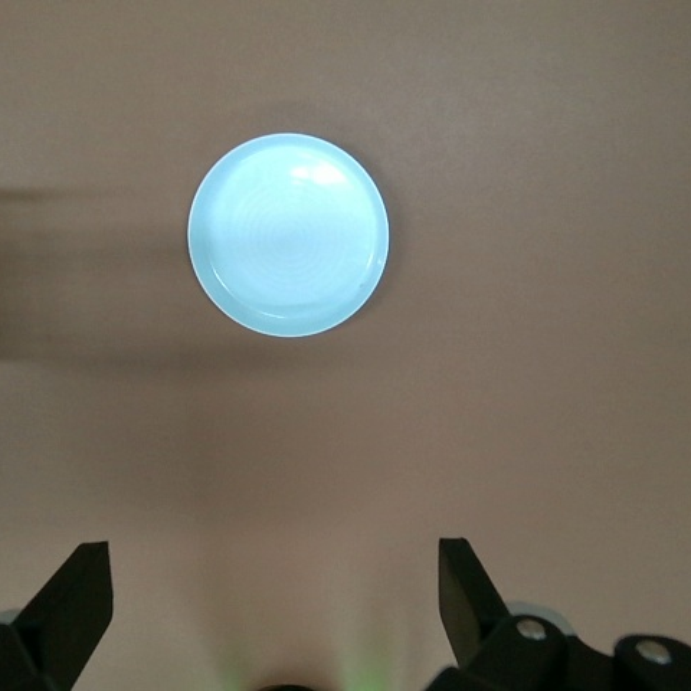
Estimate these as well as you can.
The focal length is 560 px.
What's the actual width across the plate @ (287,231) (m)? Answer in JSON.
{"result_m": 0.187}

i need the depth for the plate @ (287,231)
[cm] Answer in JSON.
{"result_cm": 52.7}

